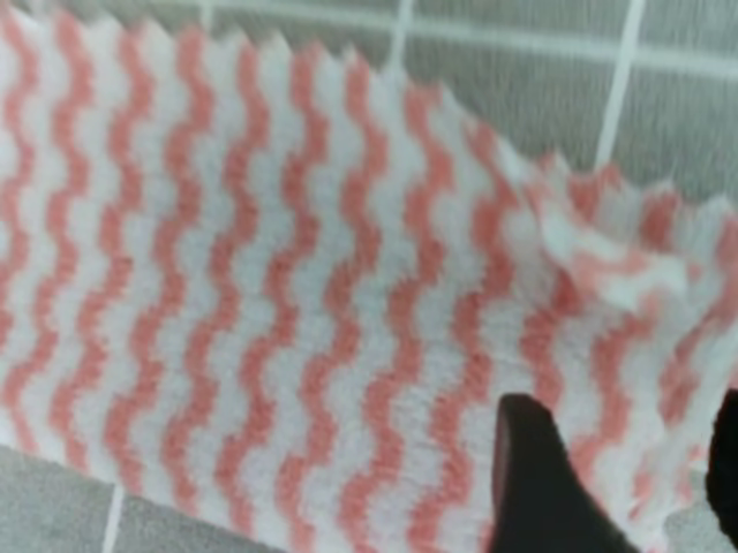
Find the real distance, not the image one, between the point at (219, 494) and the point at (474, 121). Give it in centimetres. 9.7 centimetres
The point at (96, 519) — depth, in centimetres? 17.4 centimetres
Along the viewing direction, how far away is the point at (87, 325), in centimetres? 16.6 centimetres
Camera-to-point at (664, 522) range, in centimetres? 14.1 centimetres
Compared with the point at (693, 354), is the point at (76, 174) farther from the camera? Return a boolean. true
